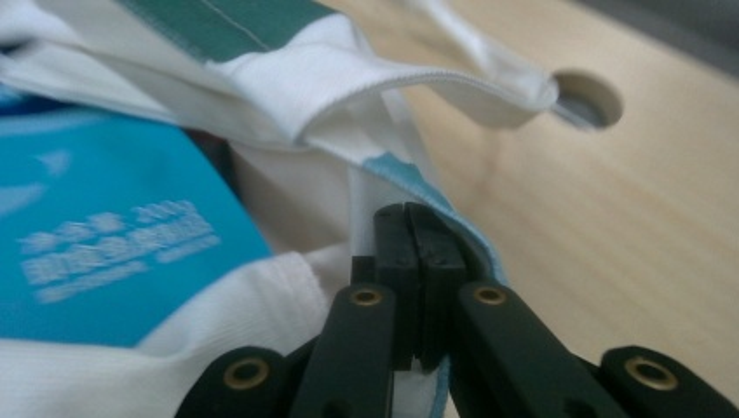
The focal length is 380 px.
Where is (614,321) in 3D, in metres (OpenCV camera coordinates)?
(0.114, 0.052, 0.175)

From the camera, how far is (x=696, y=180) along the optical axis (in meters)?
0.216

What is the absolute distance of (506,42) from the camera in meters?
0.263

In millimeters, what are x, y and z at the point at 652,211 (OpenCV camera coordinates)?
(155, 2, 205)

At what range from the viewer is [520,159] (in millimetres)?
217

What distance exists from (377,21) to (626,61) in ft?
0.580

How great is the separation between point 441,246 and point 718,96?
288mm

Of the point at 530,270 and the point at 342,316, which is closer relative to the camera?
the point at 342,316

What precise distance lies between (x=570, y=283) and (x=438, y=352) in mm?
136

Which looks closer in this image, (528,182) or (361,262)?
(361,262)

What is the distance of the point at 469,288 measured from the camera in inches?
2.79

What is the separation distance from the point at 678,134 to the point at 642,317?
129mm

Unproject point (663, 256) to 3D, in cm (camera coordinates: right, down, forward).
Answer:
(15.1, 2.5, 19.3)

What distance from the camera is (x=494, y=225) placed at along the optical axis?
19.8 cm

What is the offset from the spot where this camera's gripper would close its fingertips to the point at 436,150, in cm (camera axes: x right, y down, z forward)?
(3.0, -4.0, 10.8)

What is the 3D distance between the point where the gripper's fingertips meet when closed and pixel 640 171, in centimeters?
18.4

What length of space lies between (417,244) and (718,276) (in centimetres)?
19.6

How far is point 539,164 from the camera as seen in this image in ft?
0.707

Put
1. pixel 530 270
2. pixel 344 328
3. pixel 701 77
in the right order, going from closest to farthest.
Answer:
pixel 344 328 < pixel 530 270 < pixel 701 77

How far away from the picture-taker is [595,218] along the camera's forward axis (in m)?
0.201

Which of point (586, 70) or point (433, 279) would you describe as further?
point (586, 70)

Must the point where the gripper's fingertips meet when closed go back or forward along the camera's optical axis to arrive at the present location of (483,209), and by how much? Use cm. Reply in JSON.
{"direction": "forward", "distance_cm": 9.0}

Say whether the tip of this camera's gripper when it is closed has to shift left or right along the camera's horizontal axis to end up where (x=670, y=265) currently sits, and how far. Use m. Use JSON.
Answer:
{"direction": "right", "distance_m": 0.144}

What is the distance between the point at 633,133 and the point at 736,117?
0.247 ft

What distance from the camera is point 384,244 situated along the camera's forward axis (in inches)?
3.32

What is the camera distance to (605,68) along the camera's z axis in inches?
10.05

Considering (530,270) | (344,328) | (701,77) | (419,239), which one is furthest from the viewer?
(701,77)
